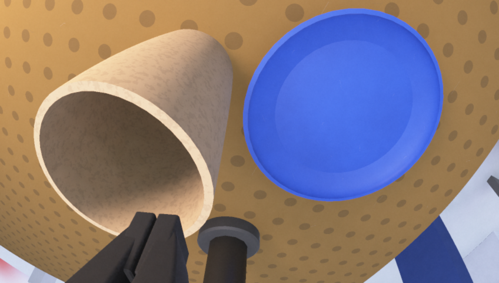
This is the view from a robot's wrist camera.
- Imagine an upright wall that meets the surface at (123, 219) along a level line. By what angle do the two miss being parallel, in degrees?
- About 0°
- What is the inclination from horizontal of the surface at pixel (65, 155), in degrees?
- About 90°
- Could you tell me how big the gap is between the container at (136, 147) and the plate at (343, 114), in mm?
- About 13mm
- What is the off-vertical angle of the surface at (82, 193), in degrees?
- About 0°
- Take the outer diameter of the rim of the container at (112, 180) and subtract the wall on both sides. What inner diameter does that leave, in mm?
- About 87mm
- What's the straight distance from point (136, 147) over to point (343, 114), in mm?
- About 190mm
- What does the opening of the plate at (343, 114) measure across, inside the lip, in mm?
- About 200mm
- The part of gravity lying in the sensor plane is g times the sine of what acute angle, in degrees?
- About 33°
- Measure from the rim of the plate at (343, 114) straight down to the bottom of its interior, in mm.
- About 17mm
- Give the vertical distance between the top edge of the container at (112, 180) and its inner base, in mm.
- About 139mm
